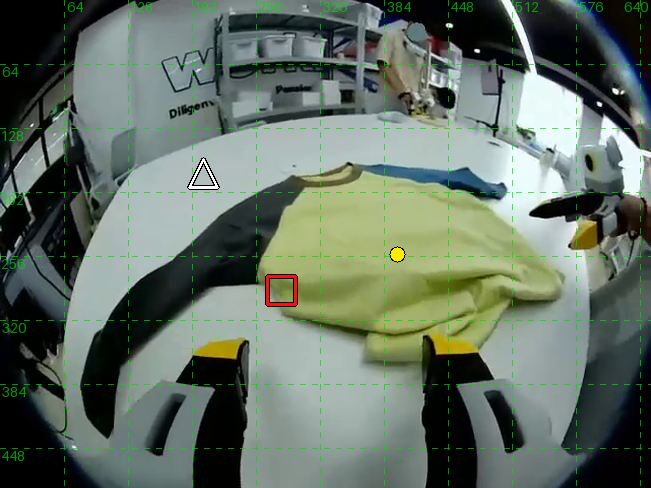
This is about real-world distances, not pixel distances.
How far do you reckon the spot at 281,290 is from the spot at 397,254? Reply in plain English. That's roughly 0.120m.
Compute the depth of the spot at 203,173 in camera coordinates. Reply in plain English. I'd say 0.417m.
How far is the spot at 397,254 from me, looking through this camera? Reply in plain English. It's roughly 0.214m from the lens.
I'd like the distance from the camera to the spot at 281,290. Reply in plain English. It's 0.173m away.
